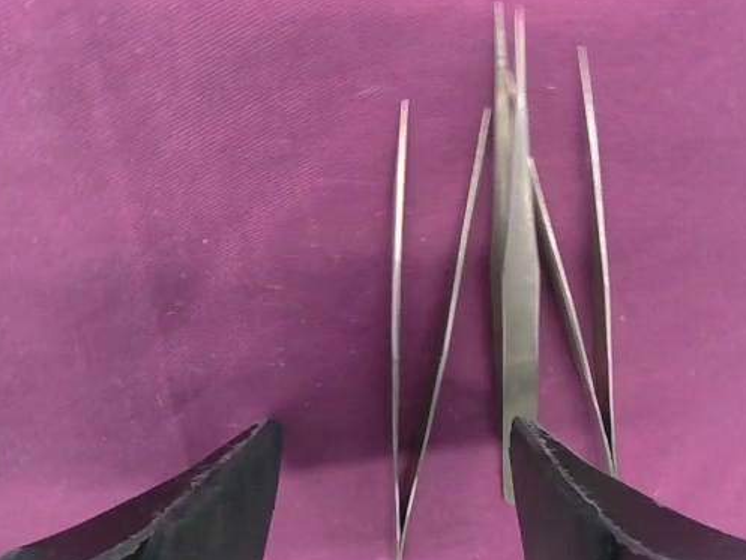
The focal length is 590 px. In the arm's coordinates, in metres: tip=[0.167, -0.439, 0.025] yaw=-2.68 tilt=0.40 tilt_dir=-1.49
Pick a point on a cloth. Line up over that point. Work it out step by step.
Cloth: pixel (167, 146)
Spot straight below the gripper: (393, 412)
Gap right in the image ≈ -0.044 m
Gap up in the image ≈ 0.069 m
Image right, in the arm's axes = (cos(yaw), sin(yaw)) = (cos(-2.68), sin(-2.68)) = (-0.895, -0.445)
Image up, in the arm's axes = (-sin(yaw), cos(yaw)) = (0.445, -0.895)
Move = gap right × image right + gap up × image up = -0.044 × (-0.895, -0.445) + 0.069 × (0.445, -0.895) = (0.070, -0.042) m
Target = tip + move = (0.167, -0.439) + (0.070, -0.042) = (0.237, -0.481) m
Distance to move = √(0.070² + (-0.042)²) = 0.082 m
Lined up to begin with (within 0.02 m)? 0.082 ≥ 0.02, so no
